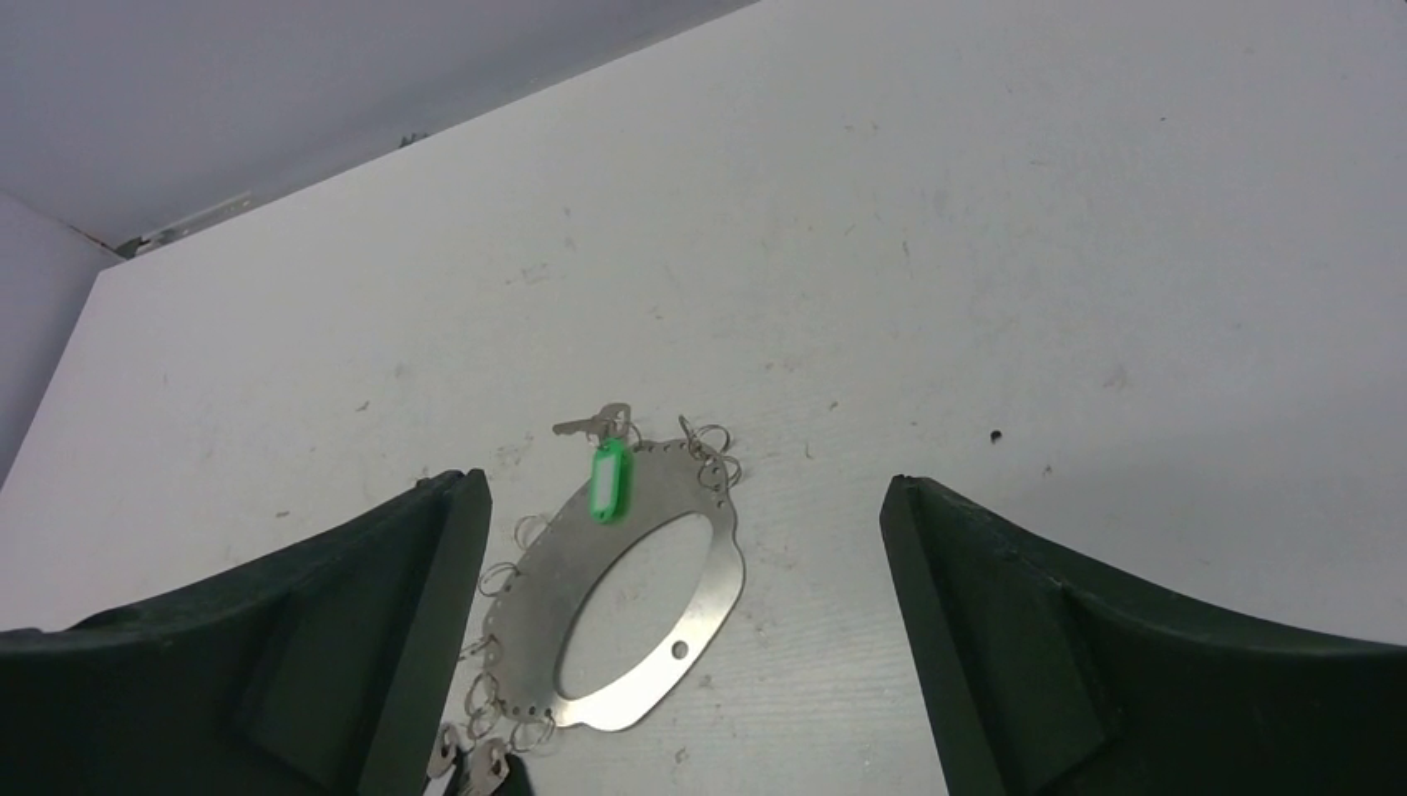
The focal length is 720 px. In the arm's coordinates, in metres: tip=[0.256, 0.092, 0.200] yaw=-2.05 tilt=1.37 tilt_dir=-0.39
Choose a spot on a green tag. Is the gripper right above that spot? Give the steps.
Green tag: at (613, 455)
Spot straight below the gripper: (872, 638)
Offset right in the image ~ -0.135 m
Offset up in the image ~ 0.109 m
Image right, in the arm's axes = (cos(yaw), sin(yaw)) = (cos(-2.05), sin(-2.05)) = (-0.461, -0.887)
Image up, in the arm's axes = (-sin(yaw), cos(yaw)) = (0.887, -0.461)
Move = offset right * image right + offset up * image up = -0.135 * (-0.461, -0.887) + 0.109 * (0.887, -0.461) = (0.159, 0.069) m
Target = tip + move = (0.256, 0.092) + (0.159, 0.069) = (0.415, 0.161) m
Length of the move = sqrt(0.159**2 + 0.069**2) = 0.173 m
Lined up (within 0.02 m)? 0.173 >= 0.02, so no
